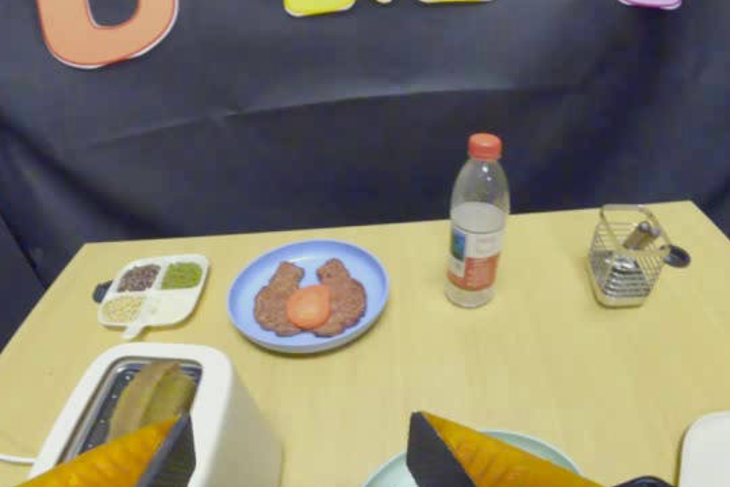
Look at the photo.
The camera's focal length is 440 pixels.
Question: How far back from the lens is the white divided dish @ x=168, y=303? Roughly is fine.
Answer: 57 cm

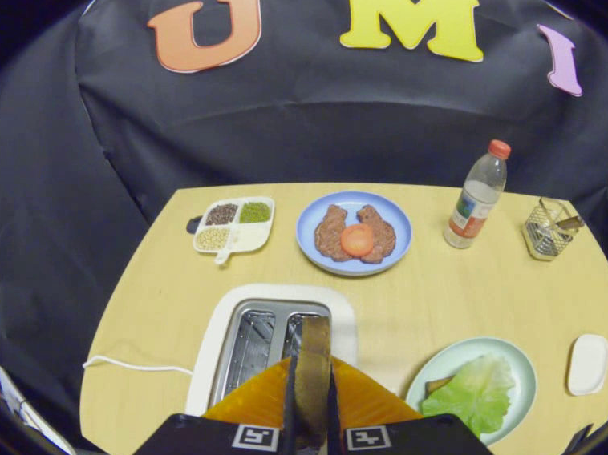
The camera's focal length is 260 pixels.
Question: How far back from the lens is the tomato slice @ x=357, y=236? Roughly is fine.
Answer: 43 cm

